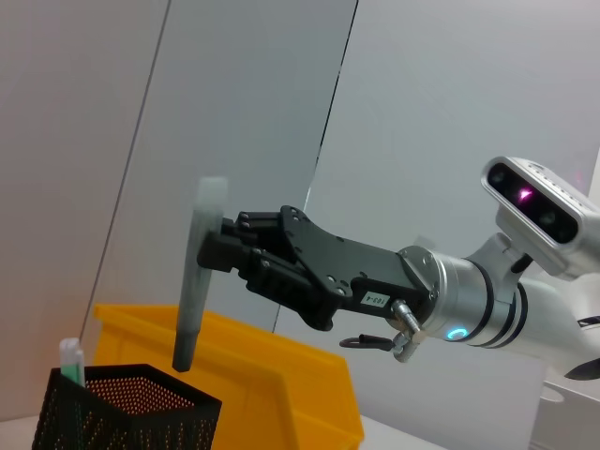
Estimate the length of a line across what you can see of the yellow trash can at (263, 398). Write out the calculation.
Physical size: about 24.5 cm
Edges: (99, 342), (362, 432)
Apparent size = sqrt((362 - 99)^2 + (432 - 342)^2) = 278 px
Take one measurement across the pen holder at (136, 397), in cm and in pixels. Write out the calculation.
Physical size: about 9.8 cm
Edges: (42, 407), (219, 407)
Apparent size = 219 - 42 = 177 px
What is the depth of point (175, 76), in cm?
60.3
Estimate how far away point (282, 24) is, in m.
0.764
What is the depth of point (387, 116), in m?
0.918
